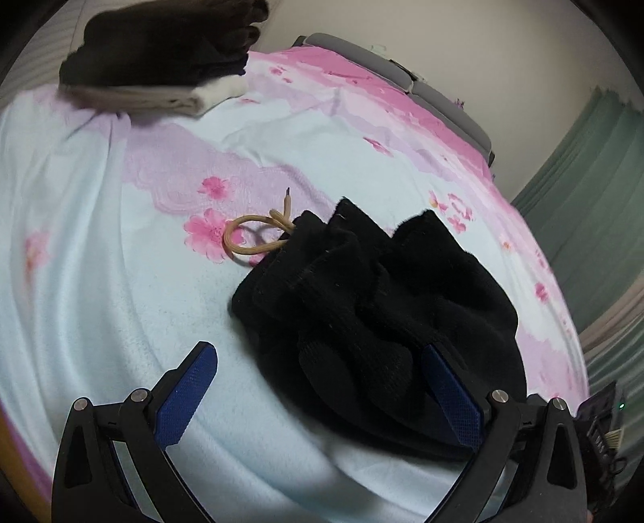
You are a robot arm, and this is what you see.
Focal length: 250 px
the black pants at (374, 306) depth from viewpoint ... 108 millimeters
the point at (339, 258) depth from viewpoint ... 111 millimeters
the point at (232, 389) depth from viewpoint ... 105 millimeters
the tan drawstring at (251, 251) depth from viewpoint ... 152 millimeters
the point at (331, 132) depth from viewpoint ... 350 millimeters
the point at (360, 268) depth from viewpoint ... 112 millimeters
